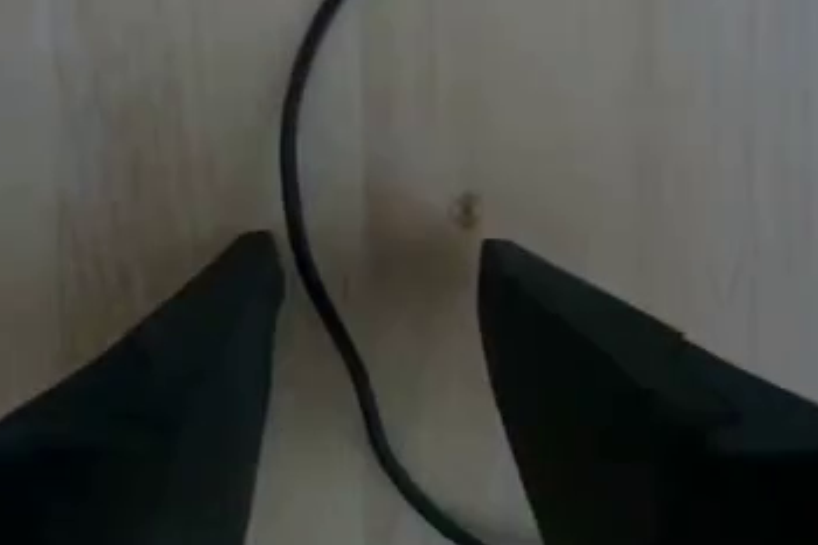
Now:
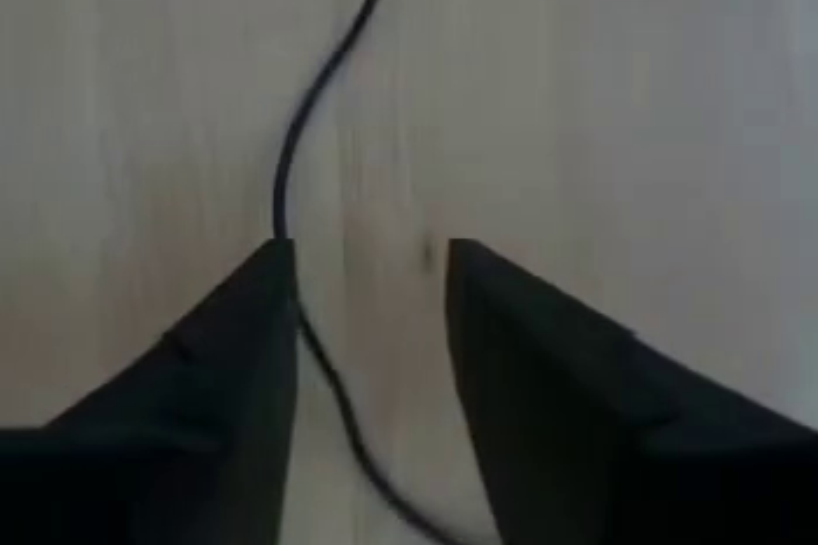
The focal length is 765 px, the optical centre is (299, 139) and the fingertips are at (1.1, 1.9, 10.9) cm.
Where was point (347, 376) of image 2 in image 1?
[368, 366]
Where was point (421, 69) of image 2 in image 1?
out of view
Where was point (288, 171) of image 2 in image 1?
[298, 111]
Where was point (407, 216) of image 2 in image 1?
[441, 163]
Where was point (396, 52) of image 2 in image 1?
out of view
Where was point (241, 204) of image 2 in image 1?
[238, 143]
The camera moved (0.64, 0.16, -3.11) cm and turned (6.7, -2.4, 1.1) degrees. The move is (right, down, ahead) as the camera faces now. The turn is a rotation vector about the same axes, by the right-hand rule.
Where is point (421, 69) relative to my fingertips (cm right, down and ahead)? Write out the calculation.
Same point in image 1: out of view, so can't triangulate
Estimated depth ≈ 14.4 cm
Right of the camera = (x - centre x) * depth / focal length = (421 - 299) * 14.4 / 765 = 2.3 cm
Down from the camera = (y - centre y) * depth / focal length = (69 - 139) * 14.4 / 765 = -1.3 cm
Offset = (right, down, depth) - fingertips = (2.3, -1.3, 14.4) - (1.1, 1.9, 10.9) = (1.2, -3.2, 3.5) cm
Between the fingers? no
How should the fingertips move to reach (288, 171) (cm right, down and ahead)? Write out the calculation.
Same point in image 1: (298, 111)
Lens distortion: small
With the camera's turn undone = (298, 111) rotated by (-6.7, 2.4, -1.1) degrees = (330, 200)
Shift in x = 330 - 288 = 42 px
Pixels from centre = 330 - 299 = 31 px
Depth = (focal length * move right - pixels from centre * move ahead) / shift = (765 * 0.64 - 31 * (-3.11)) / 42 = (489.6 - (-96.41)) / 42 = 586.01 / 42 = 14.0 cm
Right of the camera = (x - centre x) * depth / focal length = (288 - 299) * 14.0 / 765 = -0.2 cm
Down from the camera = (y - centre y) * depth / focal length = (171 - 139) * 14.0 / 765 = 0.6 cm
Offset = (right, down, depth) - fingertips = (-0.2, 0.6, 14.0) - (1.1, 1.9, 10.9) = (-1.3, -1.3, 3.1) cm
Between the fingers? no
